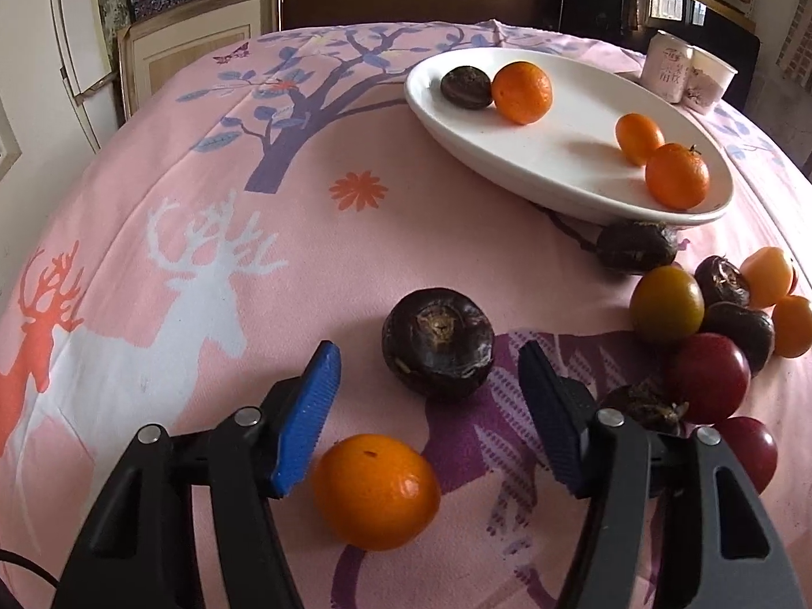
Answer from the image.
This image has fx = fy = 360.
If a line-scan sensor read this frame column by column starting from the left edge, which would it capture first, the small orange at (675, 172) or the dark purple round fruit at (438, 337)? the dark purple round fruit
If the dark purple round fruit at (438, 337) is to end up where the small orange at (675, 172) is now, must it go right or left in the camera view? right
If the two objects were actually the same size, which would look bigger in the image, the dark purple round fruit at (438, 337) or the small orange at (675, 172)? the dark purple round fruit
